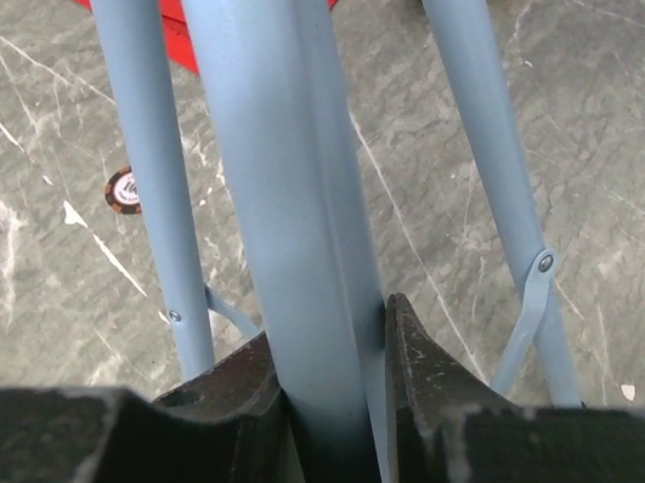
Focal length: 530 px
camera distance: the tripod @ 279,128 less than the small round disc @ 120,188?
yes
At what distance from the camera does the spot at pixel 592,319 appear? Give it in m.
0.319 m
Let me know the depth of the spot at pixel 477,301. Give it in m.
0.331 m
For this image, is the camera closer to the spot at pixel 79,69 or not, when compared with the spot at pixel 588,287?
no
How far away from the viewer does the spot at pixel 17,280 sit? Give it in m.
0.368 m
